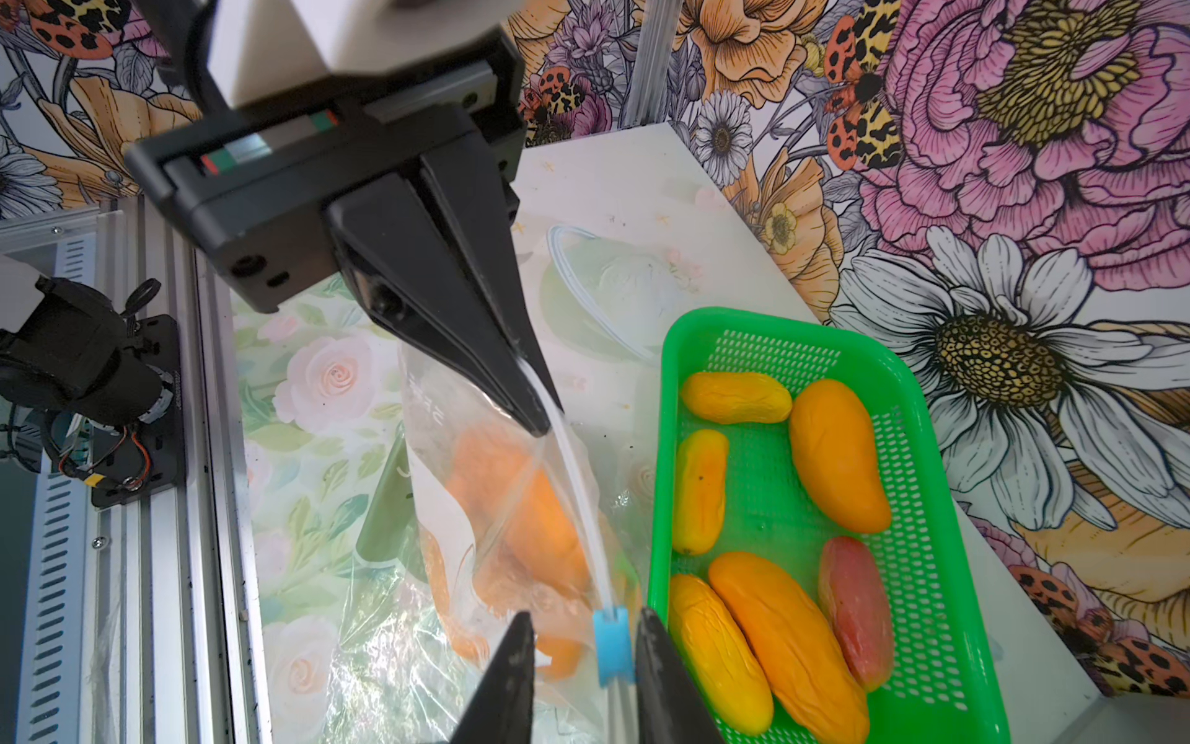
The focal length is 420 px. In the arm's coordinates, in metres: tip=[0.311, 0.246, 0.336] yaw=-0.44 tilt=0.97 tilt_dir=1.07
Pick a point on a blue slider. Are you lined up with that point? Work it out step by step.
Blue slider: at (611, 643)
Where the gripper would land if lowered straight down: (585, 627)
Error right in the picture ≈ 0.005 m
Error up in the picture ≈ -0.003 m
Picture right, in the arm's axes = (cos(yaw), sin(yaw)) = (cos(-0.44), sin(-0.44)) = (0.905, -0.426)
Picture up, in the arm's axes = (-sin(yaw), cos(yaw)) = (0.426, 0.905)
Move = error right × picture right + error up × picture up = 0.005 × (0.905, -0.426) + (-0.003) × (0.426, 0.905) = (0.003, -0.005) m
New position = tip + move = (0.311, 0.246) + (0.003, -0.005) = (0.314, 0.241) m
Distance to move = √(0.003² + (-0.005)²) = 0.006 m
Lined up (within 0.02 m)? 0.006 < 0.02, so yes
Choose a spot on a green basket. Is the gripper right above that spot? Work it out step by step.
Green basket: at (769, 484)
Where the gripper would land if lowered straight down: (585, 627)
Error right in the picture ≈ 0.233 m
Error up in the picture ≈ 0.135 m
Picture right, in the arm's axes = (cos(yaw), sin(yaw)) = (cos(-0.44), sin(-0.44)) = (0.905, -0.426)
Picture up, in the arm's axes = (-sin(yaw), cos(yaw)) = (0.426, 0.905)
Move = error right × picture right + error up × picture up = 0.233 × (0.905, -0.426) + 0.135 × (0.426, 0.905) = (0.268, 0.023) m
New position = tip + move = (0.311, 0.246) + (0.268, 0.023) = (0.579, 0.269) m
Distance to move = √(0.268² + 0.023²) = 0.269 m
Lined up (within 0.02 m)? 0.269 ≥ 0.02, so no
